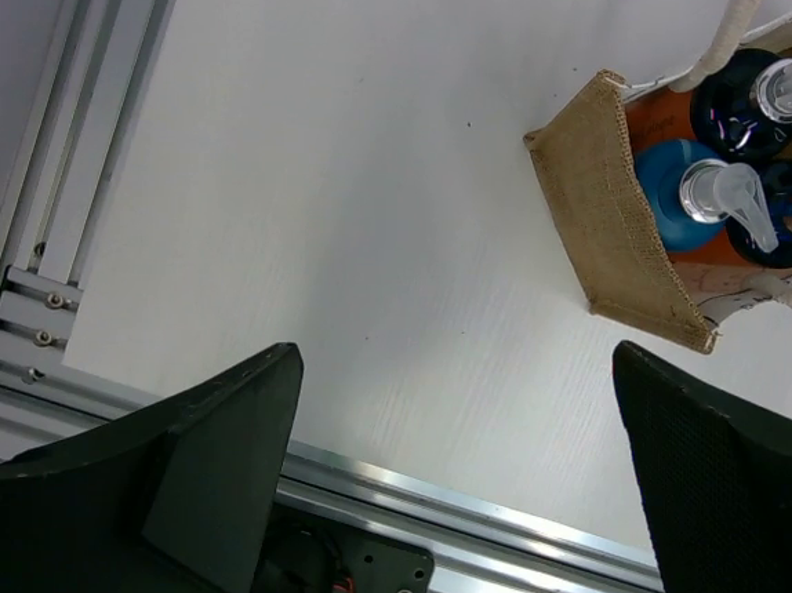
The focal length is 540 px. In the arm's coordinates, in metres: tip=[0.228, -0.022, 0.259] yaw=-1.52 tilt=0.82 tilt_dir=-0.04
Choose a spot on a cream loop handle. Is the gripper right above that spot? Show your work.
Cream loop handle: pixel (722, 47)
Going straight down, the gripper lands at: (425, 294)
Error right in the picture: about 0.115 m
Error up in the picture: about 0.110 m
Picture right, in the arm's axes = (cos(yaw), sin(yaw)) = (cos(-1.52), sin(-1.52)) = (0.051, -0.999)
Picture up, in the arm's axes = (-sin(yaw), cos(yaw)) = (0.999, 0.051)
Move = error right * picture right + error up * picture up = 0.115 * (0.051, -0.999) + 0.110 * (0.999, 0.051) = (0.116, -0.109) m
New position = tip + move = (0.228, -0.022) + (0.116, -0.109) = (0.344, -0.131) m
Distance to move = sqrt(0.116^2 + (-0.109)^2) = 0.159 m
Lined up (within 0.02 m)? 0.159 >= 0.02, so no
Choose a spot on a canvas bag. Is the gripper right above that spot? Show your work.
Canvas bag: pixel (679, 302)
Going straight down, the gripper lands at: (425, 294)
Error right in the picture: about 0.116 m
Error up in the picture: about 0.004 m
Picture right, in the arm's axes = (cos(yaw), sin(yaw)) = (cos(-1.52), sin(-1.52)) = (0.051, -0.999)
Picture up, in the arm's axes = (-sin(yaw), cos(yaw)) = (0.999, 0.051)
Move = error right * picture right + error up * picture up = 0.116 * (0.051, -0.999) + 0.004 * (0.999, 0.051) = (0.010, -0.116) m
New position = tip + move = (0.228, -0.022) + (0.010, -0.116) = (0.238, -0.138) m
Distance to move = sqrt(0.010^2 + (-0.116)^2) = 0.116 m
Lined up (within 0.02 m)? 0.116 >= 0.02, so no
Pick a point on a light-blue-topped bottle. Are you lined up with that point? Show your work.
Light-blue-topped bottle: pixel (694, 189)
Going straight down, the gripper lands at: (425, 294)
Error right in the picture: about 0.113 m
Error up in the picture: about 0.055 m
Picture right, in the arm's axes = (cos(yaw), sin(yaw)) = (cos(-1.52), sin(-1.52)) = (0.051, -0.999)
Picture up, in the arm's axes = (-sin(yaw), cos(yaw)) = (0.999, 0.051)
Move = error right * picture right + error up * picture up = 0.113 * (0.051, -0.999) + 0.055 * (0.999, 0.051) = (0.061, -0.110) m
New position = tip + move = (0.228, -0.022) + (0.061, -0.110) = (0.289, -0.132) m
Distance to move = sqrt(0.061^2 + (-0.110)^2) = 0.126 m
Lined up (within 0.02 m)? 0.126 >= 0.02, so no
